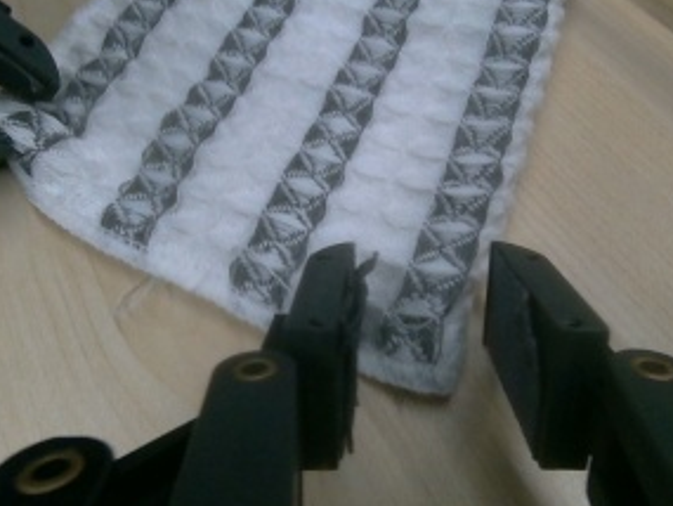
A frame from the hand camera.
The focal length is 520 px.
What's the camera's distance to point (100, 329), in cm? Around 12.0 cm.
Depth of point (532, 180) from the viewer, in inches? About 4.9 in.
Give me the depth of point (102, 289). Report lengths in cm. The camera is 12.4 cm from point (102, 289).
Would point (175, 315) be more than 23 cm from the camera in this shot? No.
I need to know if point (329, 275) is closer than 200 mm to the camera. Yes.
